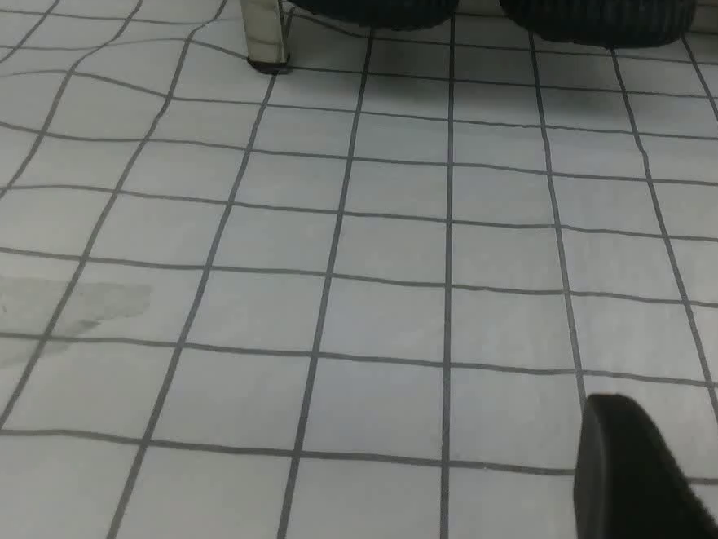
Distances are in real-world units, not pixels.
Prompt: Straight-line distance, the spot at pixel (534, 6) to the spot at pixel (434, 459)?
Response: approximately 20.5 centimetres

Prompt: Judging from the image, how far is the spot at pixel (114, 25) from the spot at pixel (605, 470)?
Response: approximately 41.7 centimetres

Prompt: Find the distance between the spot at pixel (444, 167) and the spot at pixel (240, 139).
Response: approximately 9.9 centimetres

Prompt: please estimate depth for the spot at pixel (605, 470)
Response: approximately 9.2 centimetres

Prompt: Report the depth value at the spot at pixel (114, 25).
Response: approximately 43.5 centimetres

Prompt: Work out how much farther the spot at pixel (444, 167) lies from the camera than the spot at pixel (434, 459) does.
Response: approximately 10.9 centimetres

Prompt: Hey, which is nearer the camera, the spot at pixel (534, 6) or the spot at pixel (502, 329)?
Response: the spot at pixel (502, 329)

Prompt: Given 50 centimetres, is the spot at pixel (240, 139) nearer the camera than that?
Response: yes

